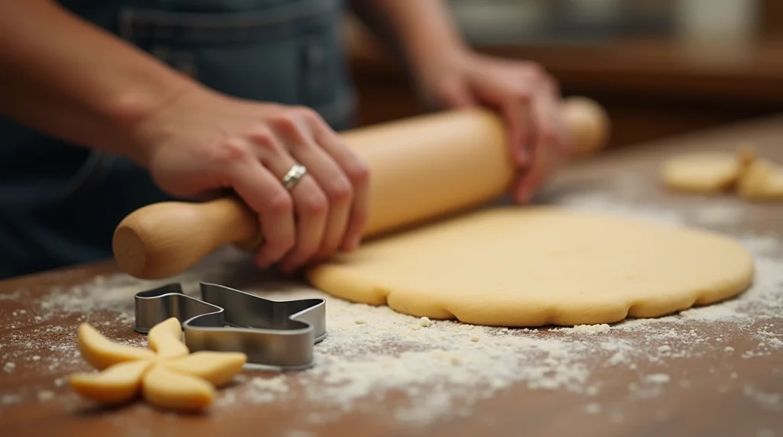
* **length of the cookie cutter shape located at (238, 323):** 10.8 centimeters
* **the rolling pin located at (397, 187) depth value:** 96.0 centimeters
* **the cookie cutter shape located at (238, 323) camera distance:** 78.5 centimeters
